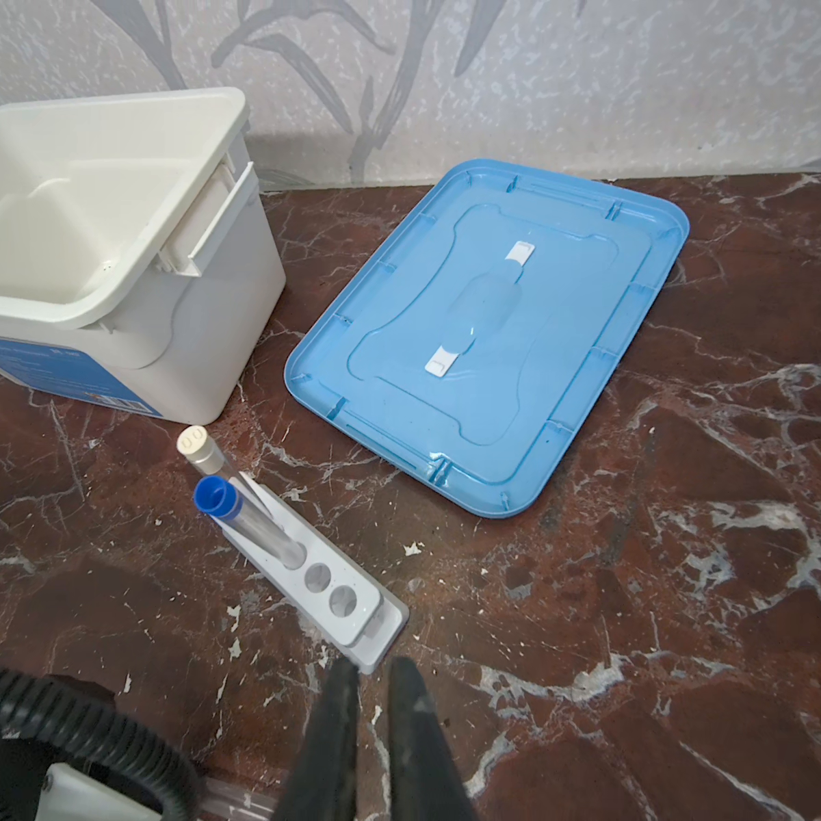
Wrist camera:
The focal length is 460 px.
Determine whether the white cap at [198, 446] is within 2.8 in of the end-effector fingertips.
No.
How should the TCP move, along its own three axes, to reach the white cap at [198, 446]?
3.0 in left / 0.9 in down / 5.0 in forward.
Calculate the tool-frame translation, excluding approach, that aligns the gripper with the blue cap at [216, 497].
2.5 in left / 1.4 in down.
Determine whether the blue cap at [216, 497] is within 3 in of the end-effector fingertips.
No.
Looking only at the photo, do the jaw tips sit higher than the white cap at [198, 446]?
No.
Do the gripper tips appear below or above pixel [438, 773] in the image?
Above.
